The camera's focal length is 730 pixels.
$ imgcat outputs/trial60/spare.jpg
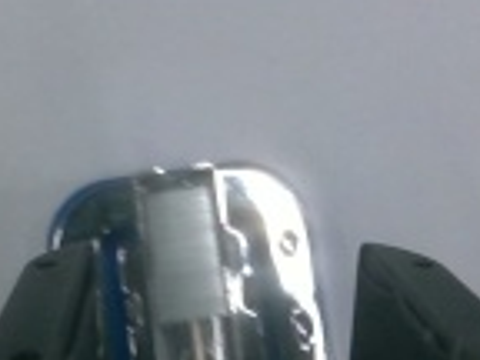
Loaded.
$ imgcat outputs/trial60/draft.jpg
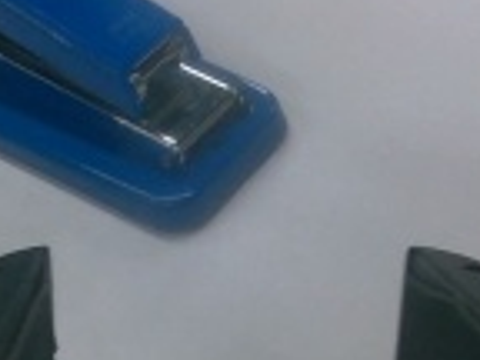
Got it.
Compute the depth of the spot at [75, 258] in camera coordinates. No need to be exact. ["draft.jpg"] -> 7 inches
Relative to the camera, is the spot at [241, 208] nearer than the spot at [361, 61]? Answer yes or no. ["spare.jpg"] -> Yes
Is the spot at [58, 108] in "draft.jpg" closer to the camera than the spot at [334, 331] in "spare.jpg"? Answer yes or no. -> No
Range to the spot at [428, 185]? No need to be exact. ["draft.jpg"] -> 7 inches
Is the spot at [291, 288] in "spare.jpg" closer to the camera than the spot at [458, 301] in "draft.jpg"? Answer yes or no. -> No
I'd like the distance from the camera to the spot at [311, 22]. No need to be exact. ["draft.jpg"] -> 9 inches
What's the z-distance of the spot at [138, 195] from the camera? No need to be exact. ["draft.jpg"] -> 7 inches
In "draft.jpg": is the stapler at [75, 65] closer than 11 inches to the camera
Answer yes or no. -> Yes
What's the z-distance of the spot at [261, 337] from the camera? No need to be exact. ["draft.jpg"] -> 6 inches
